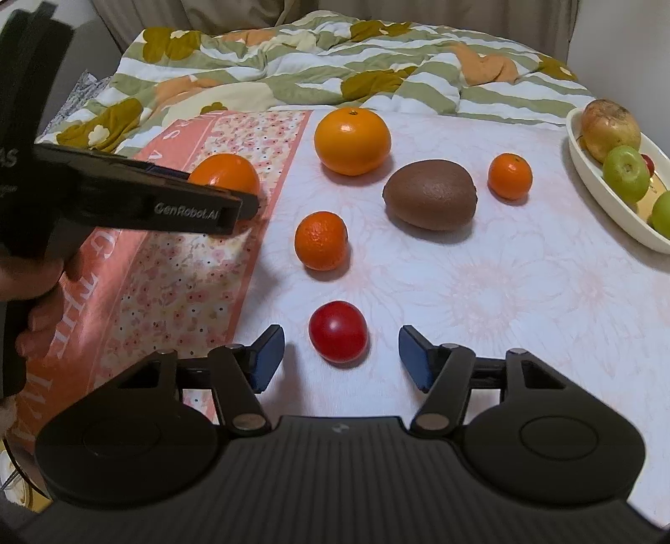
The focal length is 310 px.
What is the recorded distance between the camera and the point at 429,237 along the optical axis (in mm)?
210

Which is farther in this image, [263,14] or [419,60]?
[263,14]

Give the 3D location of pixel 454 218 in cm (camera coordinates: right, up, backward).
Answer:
(7.4, 2.6, -19.0)

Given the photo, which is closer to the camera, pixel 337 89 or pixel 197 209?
pixel 197 209

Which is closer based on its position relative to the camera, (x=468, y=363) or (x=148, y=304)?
(x=468, y=363)

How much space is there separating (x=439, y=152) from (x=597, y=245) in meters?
0.161

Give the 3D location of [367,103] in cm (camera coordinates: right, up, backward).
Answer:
(5.3, 30.2, -55.4)

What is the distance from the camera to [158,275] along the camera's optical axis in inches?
8.37

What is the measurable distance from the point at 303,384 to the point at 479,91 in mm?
791

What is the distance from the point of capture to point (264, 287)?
7.88 inches

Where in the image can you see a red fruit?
(338, 332)

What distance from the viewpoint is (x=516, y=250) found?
0.198 metres

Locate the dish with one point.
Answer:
(607, 200)

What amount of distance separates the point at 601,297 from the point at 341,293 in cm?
19.4

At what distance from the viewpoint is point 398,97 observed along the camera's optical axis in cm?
54.5

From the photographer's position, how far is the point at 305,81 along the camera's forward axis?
2.223ft

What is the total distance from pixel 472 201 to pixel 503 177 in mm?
50

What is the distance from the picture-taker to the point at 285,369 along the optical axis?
0.171 metres

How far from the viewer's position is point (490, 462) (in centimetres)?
4.2
